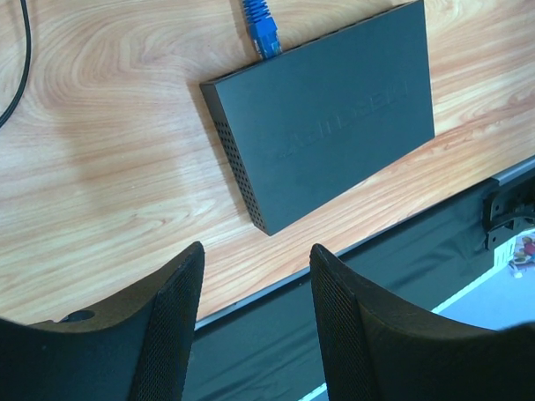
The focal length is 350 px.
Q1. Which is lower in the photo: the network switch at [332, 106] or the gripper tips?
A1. The gripper tips are lower in the photo.

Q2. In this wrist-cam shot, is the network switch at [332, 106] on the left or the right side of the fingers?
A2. Pretty sure it's right.

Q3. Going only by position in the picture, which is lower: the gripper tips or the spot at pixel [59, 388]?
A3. In the picture, the spot at pixel [59, 388] appears lower than the gripper tips.

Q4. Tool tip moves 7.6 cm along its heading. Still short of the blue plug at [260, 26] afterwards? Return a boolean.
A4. True

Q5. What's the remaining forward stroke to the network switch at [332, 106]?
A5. Around 0.105 m to go.

